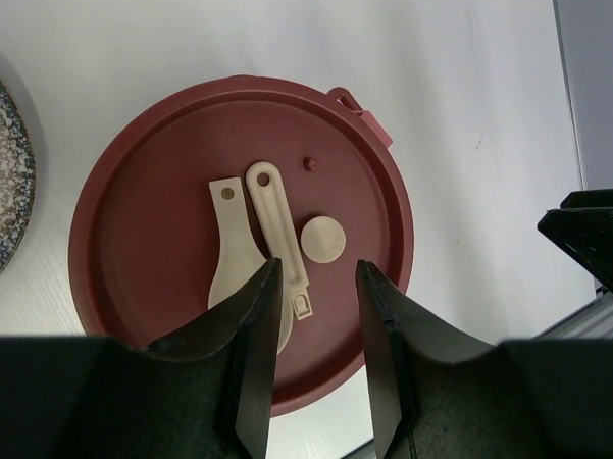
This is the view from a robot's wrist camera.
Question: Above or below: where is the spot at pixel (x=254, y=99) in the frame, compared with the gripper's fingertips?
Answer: In the frame, the spot at pixel (x=254, y=99) is above the gripper's fingertips.

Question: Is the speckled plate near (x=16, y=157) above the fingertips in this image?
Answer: Yes.

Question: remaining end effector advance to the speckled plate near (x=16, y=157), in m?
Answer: About 0.151m, forward only.

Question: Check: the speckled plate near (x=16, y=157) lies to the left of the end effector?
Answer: yes

